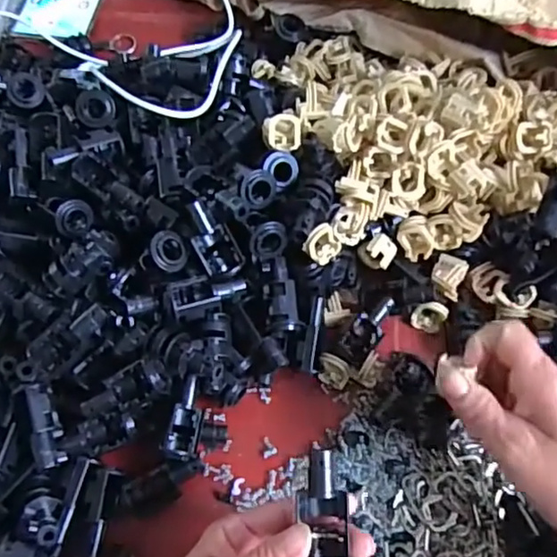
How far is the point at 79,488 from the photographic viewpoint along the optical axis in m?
0.367

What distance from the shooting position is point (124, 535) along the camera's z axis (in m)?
0.364

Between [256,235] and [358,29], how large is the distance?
9.64 inches

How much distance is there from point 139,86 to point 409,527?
0.365 metres

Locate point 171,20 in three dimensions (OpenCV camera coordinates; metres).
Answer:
(-0.105, -0.253, 0.587)

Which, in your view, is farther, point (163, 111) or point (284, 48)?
point (284, 48)

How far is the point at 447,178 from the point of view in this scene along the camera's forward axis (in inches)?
16.49

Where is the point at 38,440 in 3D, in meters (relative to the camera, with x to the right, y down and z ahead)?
(-0.143, 0.096, 0.356)

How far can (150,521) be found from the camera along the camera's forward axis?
1.232 ft

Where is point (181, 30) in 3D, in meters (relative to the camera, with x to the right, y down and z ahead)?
(-0.093, -0.239, 0.579)

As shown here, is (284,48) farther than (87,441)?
Yes

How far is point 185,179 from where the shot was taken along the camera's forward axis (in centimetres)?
40.9

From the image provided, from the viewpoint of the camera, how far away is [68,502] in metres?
0.362

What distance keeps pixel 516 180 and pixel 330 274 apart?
14.2 cm

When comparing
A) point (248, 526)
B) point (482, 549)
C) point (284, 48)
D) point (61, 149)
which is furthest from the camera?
point (284, 48)

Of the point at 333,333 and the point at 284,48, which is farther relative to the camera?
the point at 284,48

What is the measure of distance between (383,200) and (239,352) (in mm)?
144

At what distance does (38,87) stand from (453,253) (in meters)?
0.343

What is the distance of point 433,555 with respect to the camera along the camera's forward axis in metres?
0.367

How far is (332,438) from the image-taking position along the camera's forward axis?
1.334ft

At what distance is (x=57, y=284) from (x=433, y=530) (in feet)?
0.922

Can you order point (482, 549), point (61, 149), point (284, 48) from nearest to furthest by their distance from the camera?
point (482, 549) → point (61, 149) → point (284, 48)

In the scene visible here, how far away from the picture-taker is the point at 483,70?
0.485m
